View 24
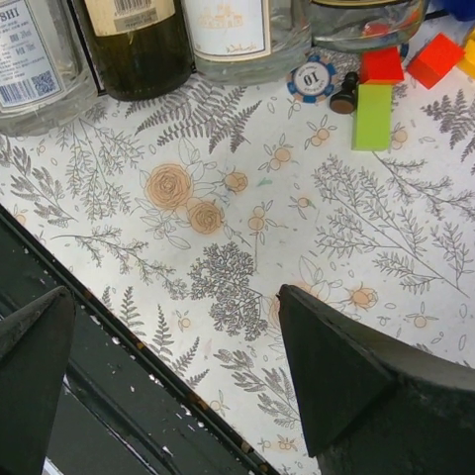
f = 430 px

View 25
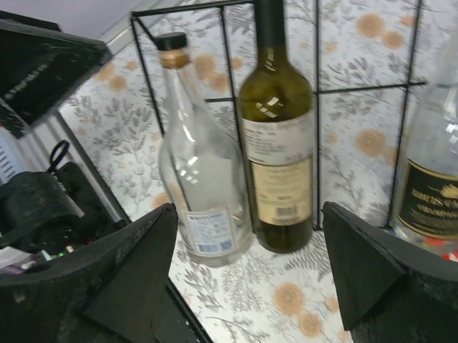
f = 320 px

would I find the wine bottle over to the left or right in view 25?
Right
